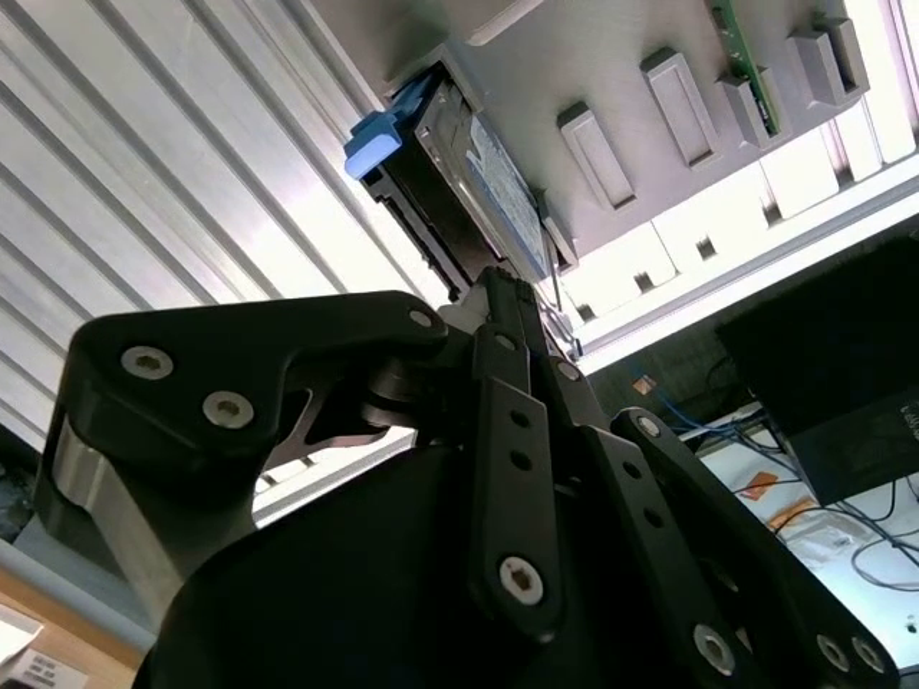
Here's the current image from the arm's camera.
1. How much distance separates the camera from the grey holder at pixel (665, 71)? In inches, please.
10.6 in.
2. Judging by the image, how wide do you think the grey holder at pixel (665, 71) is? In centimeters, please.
1.9 cm.
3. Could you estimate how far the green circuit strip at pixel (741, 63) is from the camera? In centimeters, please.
25.8 cm.
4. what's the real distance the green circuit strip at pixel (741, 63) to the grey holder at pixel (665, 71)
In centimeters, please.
3.3 cm.
